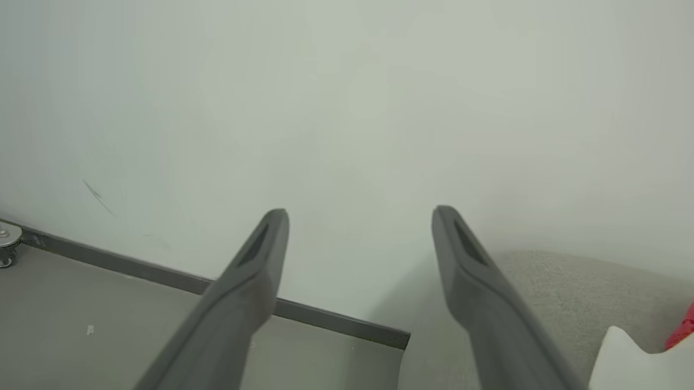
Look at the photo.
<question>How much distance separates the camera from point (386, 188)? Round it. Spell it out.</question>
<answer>Forty-one centimetres</answer>
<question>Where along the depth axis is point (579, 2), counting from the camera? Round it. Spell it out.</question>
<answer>Twenty-seven centimetres</answer>
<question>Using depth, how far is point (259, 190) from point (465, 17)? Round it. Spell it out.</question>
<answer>Twenty-nine centimetres</answer>
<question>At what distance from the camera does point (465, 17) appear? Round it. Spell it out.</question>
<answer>Thirty centimetres</answer>
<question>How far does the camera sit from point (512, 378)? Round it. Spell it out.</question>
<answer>Six centimetres</answer>
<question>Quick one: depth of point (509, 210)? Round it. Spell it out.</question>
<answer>Thirty-nine centimetres</answer>
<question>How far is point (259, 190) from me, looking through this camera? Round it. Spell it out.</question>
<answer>Forty-five centimetres</answer>
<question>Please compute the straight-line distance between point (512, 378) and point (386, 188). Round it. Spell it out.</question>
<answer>Thirty-five centimetres</answer>
